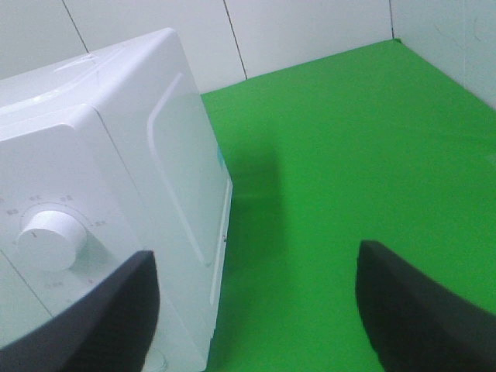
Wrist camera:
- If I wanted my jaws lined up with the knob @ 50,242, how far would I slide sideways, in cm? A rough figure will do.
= 12 left
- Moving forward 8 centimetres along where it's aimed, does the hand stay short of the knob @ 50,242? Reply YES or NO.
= YES.
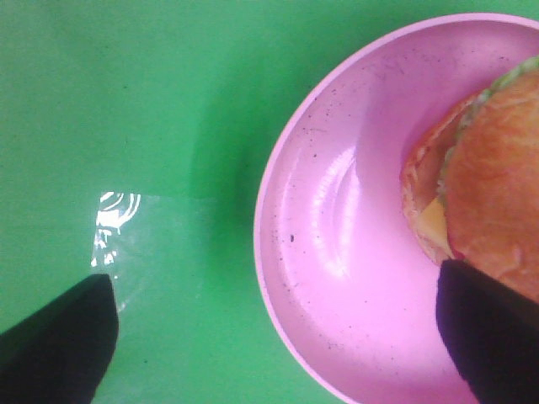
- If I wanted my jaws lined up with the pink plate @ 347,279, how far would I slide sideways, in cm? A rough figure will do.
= 4 right
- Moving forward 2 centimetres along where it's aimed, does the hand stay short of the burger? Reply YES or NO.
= YES.
